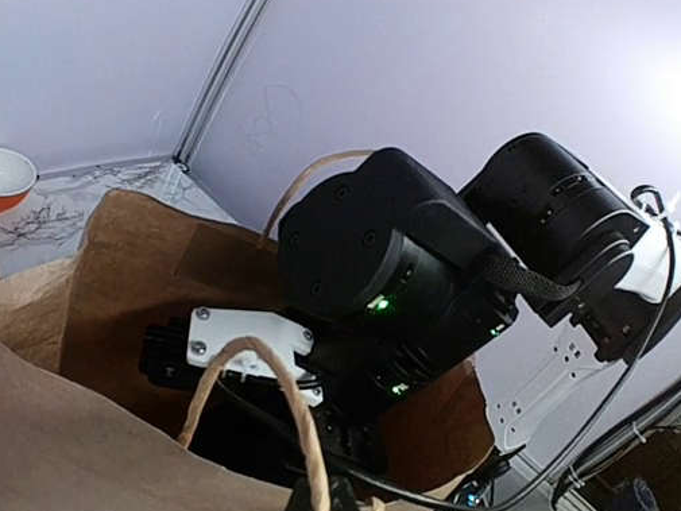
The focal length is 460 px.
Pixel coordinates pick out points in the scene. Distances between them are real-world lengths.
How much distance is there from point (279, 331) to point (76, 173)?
24.82 inches

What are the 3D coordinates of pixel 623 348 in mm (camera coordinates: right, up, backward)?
(261, -84, -359)

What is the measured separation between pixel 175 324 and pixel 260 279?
0.06 m

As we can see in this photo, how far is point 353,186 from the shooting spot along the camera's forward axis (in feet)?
0.55

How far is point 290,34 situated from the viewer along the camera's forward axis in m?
0.77

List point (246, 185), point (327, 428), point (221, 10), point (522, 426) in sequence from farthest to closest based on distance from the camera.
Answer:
point (246, 185), point (221, 10), point (522, 426), point (327, 428)

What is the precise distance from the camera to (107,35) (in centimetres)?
57.3

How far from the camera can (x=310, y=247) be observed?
0.567 feet

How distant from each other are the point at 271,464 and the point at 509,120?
0.61 meters

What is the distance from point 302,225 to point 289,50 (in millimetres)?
704

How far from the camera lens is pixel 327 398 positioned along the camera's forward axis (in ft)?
0.76

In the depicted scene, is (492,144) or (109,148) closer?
(492,144)

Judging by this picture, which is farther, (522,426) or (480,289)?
(522,426)

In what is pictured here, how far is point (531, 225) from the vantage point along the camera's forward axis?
19.5 centimetres

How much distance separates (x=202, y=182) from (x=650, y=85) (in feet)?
2.80

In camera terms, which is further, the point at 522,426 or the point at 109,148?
the point at 109,148

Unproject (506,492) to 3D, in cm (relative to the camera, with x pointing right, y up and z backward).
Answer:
(27.6, -38.7, -64.7)

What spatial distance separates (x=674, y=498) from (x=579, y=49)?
293.1 cm

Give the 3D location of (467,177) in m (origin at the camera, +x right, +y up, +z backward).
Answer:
(0.202, 0.124, -0.699)

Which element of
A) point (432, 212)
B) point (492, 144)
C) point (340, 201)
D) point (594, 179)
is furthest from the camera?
point (492, 144)

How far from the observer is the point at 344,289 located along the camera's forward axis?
15.7 cm

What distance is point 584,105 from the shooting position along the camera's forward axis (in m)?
0.59

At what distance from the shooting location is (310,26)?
746 mm
